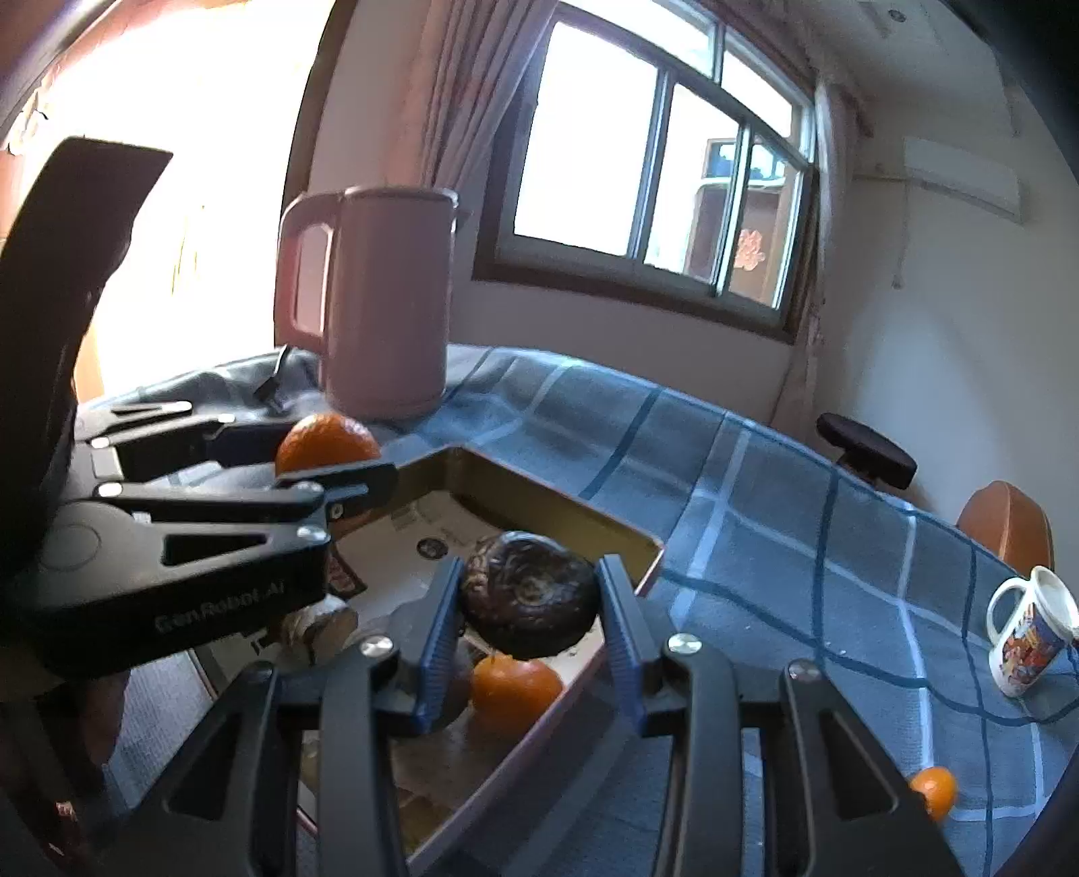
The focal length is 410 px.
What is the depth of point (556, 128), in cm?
100.3
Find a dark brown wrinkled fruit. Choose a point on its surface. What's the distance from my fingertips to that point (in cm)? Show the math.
Where the fingertips would meet: pixel (529, 575), depth: about 12.9 cm
Dark brown wrinkled fruit: pixel (530, 595), depth: about 10.3 cm
Forward = object depth - fingertip depth = 10.3 - 12.9 = -2.6 cm
Right of the fingertips: about 0.0 cm
Down from the fingertips: about -0.2 cm
Distance = sqrt(forward^2 + right^2 + down^2) = sqrt((-2.6)^2 + 0.0^2 + (-0.2)^2) = 2.6 cm
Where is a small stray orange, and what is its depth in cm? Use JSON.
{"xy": [324, 440], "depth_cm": 14.5}
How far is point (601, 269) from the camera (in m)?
1.300
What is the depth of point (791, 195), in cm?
156.7
